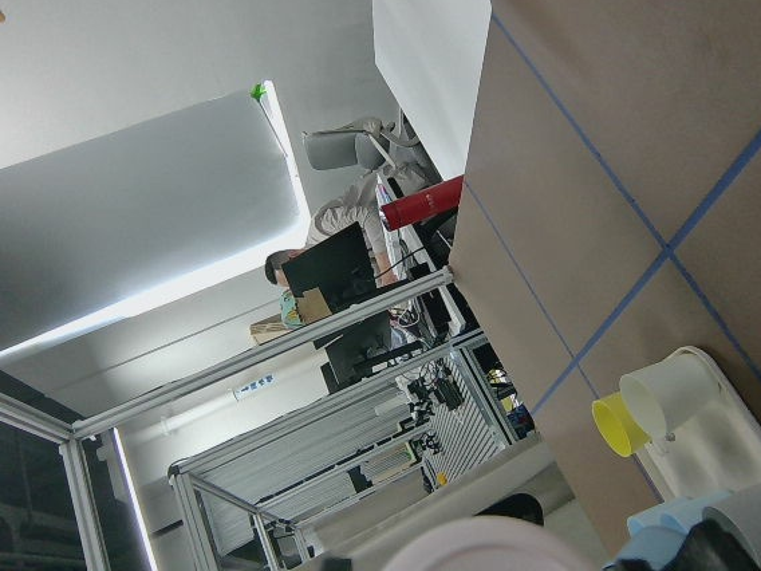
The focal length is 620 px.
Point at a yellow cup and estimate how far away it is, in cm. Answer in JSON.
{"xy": [618, 426], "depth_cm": 78.5}
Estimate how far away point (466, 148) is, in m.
1.405
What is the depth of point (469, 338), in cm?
208.5
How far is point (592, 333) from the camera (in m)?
0.928
